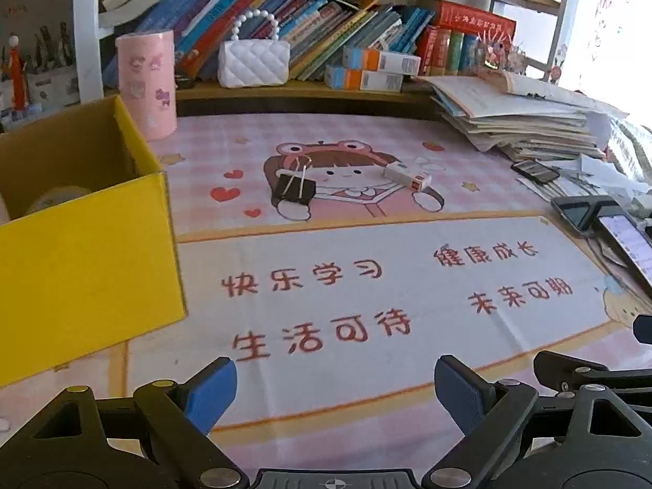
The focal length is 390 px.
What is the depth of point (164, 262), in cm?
23.2
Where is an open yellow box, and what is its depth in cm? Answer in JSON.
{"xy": [46, 263], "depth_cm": 17.6}
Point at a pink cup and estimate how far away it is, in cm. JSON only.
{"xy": [147, 84], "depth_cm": 45.5}
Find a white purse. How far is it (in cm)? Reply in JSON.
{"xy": [254, 60], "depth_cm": 59.5}
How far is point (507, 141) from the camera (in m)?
0.600
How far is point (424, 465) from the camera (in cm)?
20.9
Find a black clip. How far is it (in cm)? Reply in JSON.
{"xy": [294, 189], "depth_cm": 41.4}
